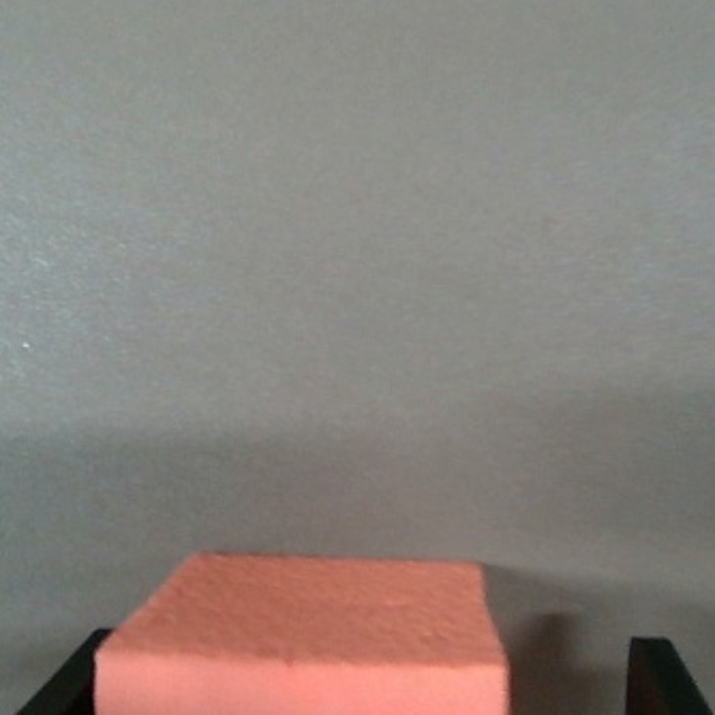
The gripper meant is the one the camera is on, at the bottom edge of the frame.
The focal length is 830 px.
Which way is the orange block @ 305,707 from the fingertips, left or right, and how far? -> Left 0.8 cm
